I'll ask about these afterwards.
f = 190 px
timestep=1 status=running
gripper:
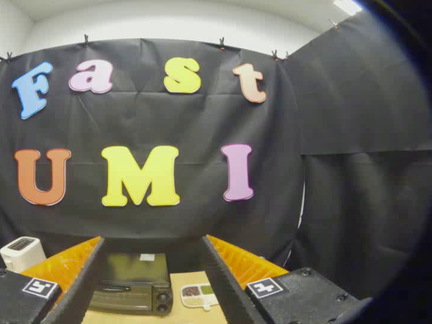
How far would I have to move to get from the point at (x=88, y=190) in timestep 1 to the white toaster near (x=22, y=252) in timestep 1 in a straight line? About 457 mm.
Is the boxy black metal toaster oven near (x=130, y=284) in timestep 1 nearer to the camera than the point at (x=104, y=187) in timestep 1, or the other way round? The boxy black metal toaster oven near (x=130, y=284) in timestep 1.
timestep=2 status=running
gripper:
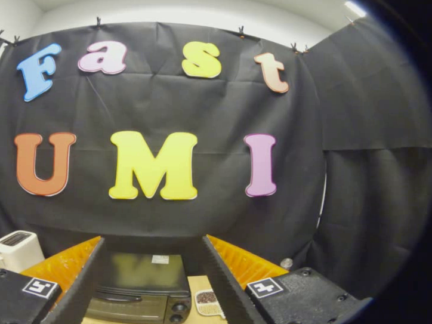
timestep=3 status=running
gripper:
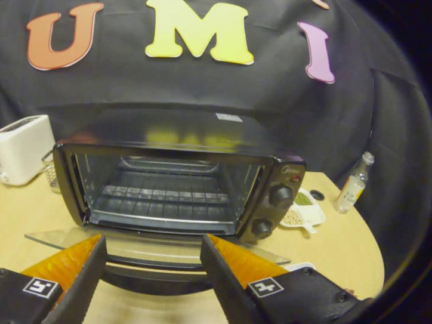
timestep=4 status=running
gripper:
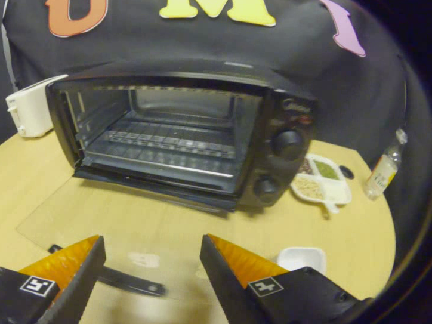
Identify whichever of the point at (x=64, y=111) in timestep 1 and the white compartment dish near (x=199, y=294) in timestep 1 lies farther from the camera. The point at (x=64, y=111) in timestep 1.
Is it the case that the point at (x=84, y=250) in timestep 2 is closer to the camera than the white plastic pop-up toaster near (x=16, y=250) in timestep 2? Yes.
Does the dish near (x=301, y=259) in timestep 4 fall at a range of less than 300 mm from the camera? Yes.
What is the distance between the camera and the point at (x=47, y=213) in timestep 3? About 271 mm.
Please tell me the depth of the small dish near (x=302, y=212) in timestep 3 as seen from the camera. About 431 mm.
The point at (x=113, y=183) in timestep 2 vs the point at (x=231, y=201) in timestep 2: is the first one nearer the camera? Yes.
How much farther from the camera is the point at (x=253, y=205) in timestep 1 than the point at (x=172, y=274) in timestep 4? 785 mm.
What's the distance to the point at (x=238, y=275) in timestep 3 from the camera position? About 90 mm.
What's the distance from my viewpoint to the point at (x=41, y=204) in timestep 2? About 522 mm.
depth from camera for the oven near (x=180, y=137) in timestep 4 About 365 mm.
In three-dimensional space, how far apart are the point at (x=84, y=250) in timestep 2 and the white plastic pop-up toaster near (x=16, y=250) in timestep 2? About 622 mm.
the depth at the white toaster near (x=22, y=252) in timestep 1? About 351 mm.
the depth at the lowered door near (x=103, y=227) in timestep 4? About 218 mm.
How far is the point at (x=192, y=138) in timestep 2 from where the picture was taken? About 791 mm.
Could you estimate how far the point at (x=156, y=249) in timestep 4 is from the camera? About 212 mm.
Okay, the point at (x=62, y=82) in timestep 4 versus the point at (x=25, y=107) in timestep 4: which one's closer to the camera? The point at (x=62, y=82) in timestep 4.
